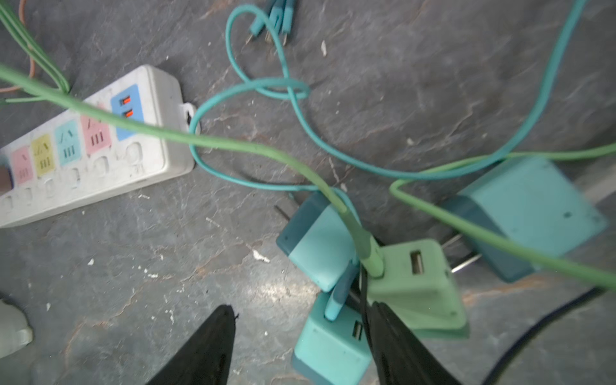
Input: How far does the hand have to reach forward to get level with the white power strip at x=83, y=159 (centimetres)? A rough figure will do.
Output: Looks like 12 centimetres.
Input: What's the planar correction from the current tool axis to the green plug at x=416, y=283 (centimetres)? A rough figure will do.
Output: About 5 centimetres right and 1 centimetre up.
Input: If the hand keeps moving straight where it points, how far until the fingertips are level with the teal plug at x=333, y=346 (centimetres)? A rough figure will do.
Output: Estimated 1 centimetre.
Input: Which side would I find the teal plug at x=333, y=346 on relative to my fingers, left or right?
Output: Right, I think.
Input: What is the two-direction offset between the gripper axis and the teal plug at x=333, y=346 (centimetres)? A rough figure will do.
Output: The gripper should go 2 centimetres right and 4 centimetres down.
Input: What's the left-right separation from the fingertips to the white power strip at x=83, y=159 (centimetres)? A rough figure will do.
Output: Looks like 19 centimetres left.
